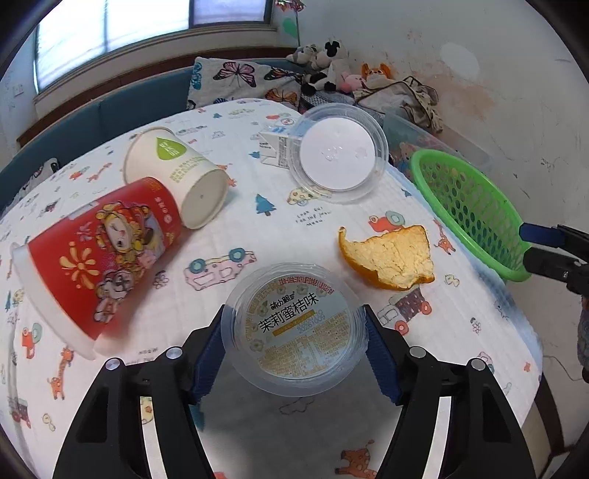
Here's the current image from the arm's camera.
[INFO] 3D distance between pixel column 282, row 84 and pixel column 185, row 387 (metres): 1.270
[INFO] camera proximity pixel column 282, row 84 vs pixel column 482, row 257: pixel column 482, row 257
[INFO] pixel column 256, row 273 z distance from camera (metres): 0.119
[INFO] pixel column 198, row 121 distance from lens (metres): 0.337
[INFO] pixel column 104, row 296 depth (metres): 0.091
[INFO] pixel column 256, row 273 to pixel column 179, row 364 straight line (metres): 0.064
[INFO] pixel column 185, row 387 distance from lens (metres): 0.060
